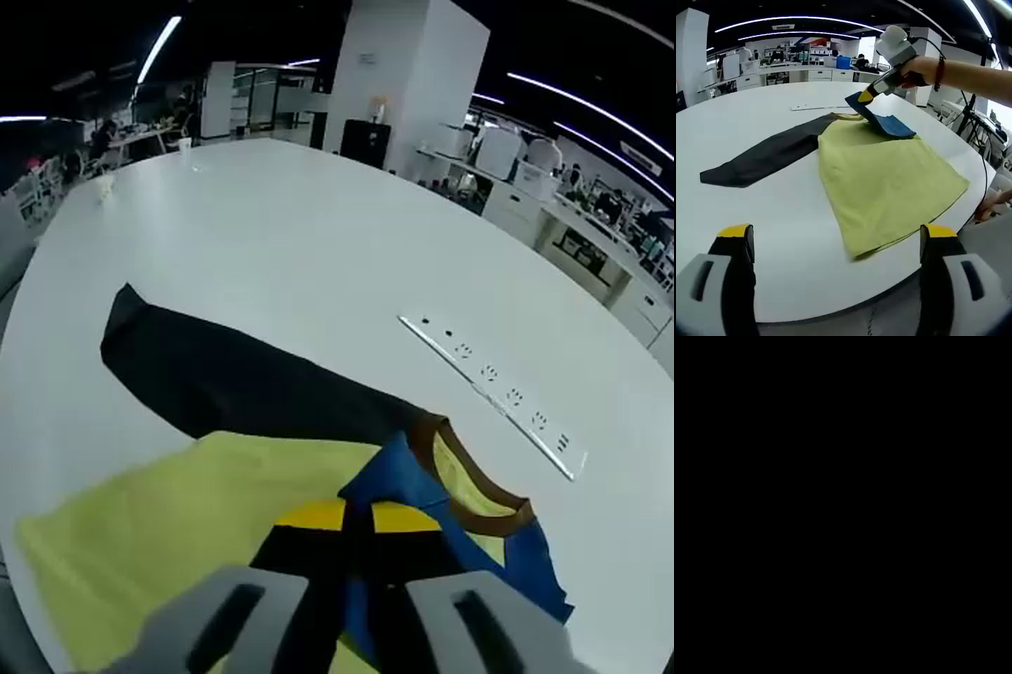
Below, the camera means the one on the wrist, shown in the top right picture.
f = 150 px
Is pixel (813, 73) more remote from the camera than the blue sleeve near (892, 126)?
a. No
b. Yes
b
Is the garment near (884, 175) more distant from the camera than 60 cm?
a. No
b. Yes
a
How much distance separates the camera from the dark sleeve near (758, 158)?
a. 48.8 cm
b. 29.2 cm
b
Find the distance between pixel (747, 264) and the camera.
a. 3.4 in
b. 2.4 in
b
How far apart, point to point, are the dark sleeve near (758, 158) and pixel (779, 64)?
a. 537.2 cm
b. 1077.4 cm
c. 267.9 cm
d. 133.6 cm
a
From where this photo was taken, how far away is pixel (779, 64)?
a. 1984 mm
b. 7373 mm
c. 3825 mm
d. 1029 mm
c
